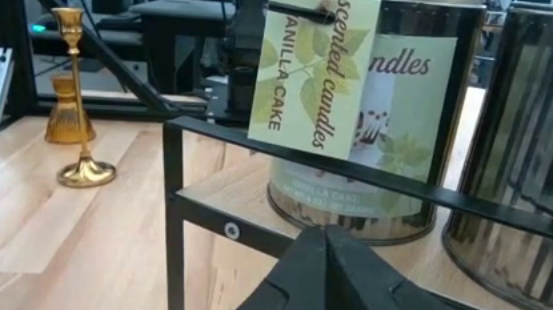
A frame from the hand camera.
Of the two, the spot at pixel x=193, y=48 and the spot at pixel x=267, y=75, which one is farther back?
Answer: It would be the spot at pixel x=193, y=48.
Please tell me the depth of the spot at pixel x=340, y=280 as seen from the camera. A rough figure will do.
Answer: Around 3 inches.
Taking depth into account, what's the distance between the spot at pixel x=267, y=75 and the spot at pixel x=468, y=282? A rough figure will do.
Answer: Looks like 4 inches.
Estimate the distance from the camera to the spot at pixel x=468, y=282. A rough figure will do.
Answer: About 6 inches.
Between the spot at pixel x=331, y=237 and the spot at pixel x=399, y=162, which is further from where the shot was taken?
Answer: The more distant is the spot at pixel x=399, y=162.
what depth is the spot at pixel x=259, y=103 at
A rough figure will do.
Answer: About 6 inches from the camera.
